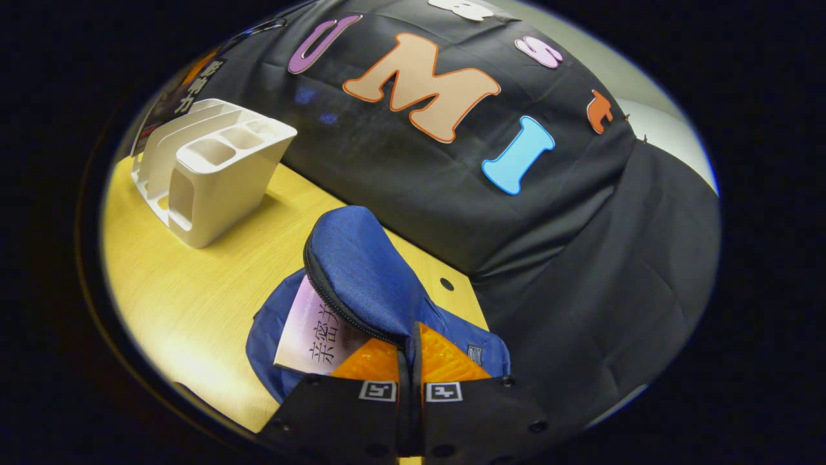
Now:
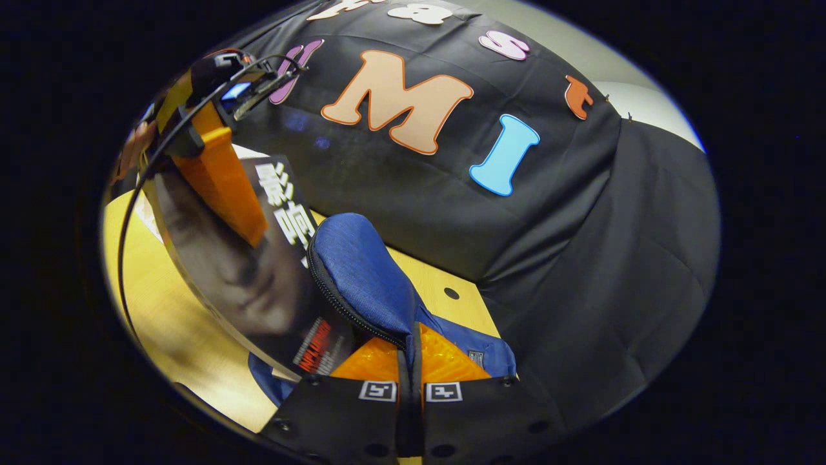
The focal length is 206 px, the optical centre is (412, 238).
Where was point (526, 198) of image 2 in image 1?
[531, 200]
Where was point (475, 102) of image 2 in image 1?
[500, 100]
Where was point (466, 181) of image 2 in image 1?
[476, 174]
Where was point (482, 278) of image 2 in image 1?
[476, 272]
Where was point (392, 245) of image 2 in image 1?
[392, 229]
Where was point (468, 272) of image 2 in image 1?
[463, 265]
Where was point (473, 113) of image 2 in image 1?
[495, 110]
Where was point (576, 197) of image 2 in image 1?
[578, 206]
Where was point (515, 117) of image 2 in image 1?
[536, 120]
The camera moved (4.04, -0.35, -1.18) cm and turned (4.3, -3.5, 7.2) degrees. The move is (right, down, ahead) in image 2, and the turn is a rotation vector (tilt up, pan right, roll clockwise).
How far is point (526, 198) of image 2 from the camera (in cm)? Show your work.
Match in image 1: (531, 200)
Lens distortion: too large to triangulate
Depth by eye ≈ 59.8 cm
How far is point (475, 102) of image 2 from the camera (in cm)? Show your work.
Match in image 1: (500, 100)
Lens distortion: too large to triangulate
Depth by eye ≈ 46.3 cm
